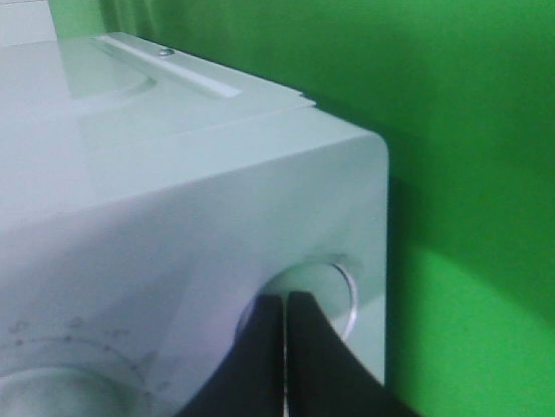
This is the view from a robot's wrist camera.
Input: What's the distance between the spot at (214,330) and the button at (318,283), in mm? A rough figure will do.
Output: About 28 mm
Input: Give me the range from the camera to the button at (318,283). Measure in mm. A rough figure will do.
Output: About 123 mm
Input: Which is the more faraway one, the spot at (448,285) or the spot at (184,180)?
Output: The spot at (448,285)
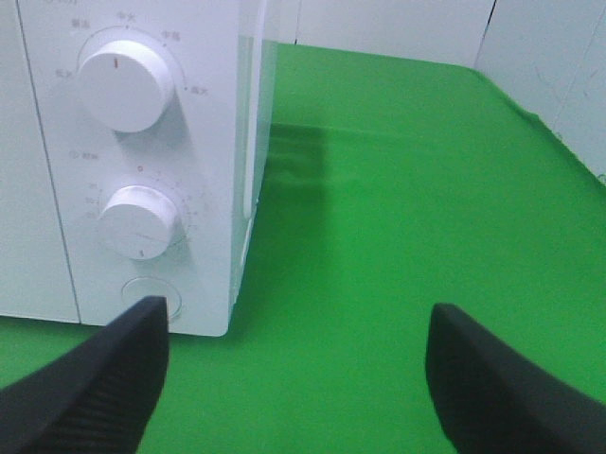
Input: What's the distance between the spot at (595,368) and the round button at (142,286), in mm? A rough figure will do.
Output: About 319 mm
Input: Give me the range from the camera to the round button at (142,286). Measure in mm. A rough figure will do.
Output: About 283 mm
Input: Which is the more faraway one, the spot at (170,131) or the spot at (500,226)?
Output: The spot at (500,226)
